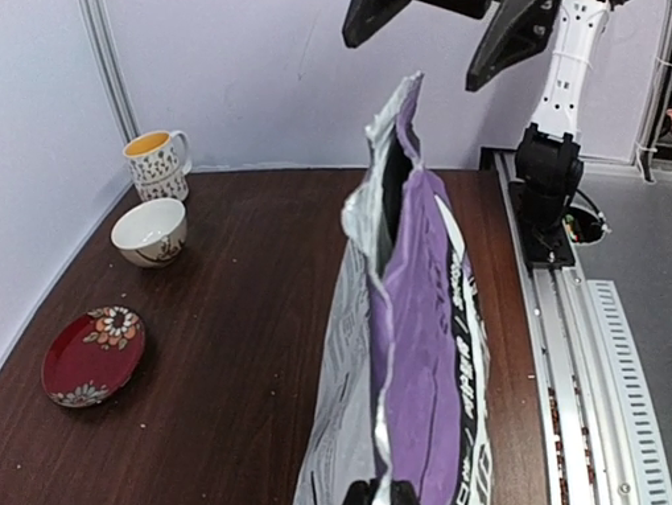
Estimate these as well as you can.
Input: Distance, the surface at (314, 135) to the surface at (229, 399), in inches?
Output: I get 20.7 inches.
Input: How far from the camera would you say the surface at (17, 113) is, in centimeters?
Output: Maybe 56.6 centimeters.
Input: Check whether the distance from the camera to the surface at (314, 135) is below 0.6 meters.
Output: No.
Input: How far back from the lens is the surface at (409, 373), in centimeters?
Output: Estimated at 11.6 centimeters.
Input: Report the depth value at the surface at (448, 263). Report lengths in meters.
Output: Estimated at 0.188 meters.
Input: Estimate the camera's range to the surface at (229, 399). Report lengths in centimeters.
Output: Roughly 44.7 centimeters.
